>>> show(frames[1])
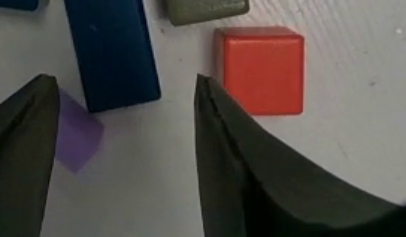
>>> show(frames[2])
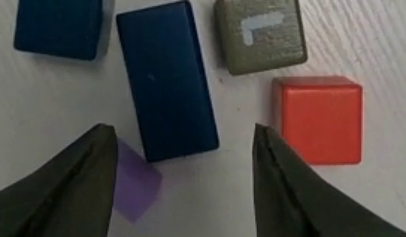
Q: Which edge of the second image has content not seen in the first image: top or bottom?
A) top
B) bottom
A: A
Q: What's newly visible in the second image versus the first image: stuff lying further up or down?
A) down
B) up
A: B
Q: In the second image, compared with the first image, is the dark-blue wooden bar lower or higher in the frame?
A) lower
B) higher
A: A
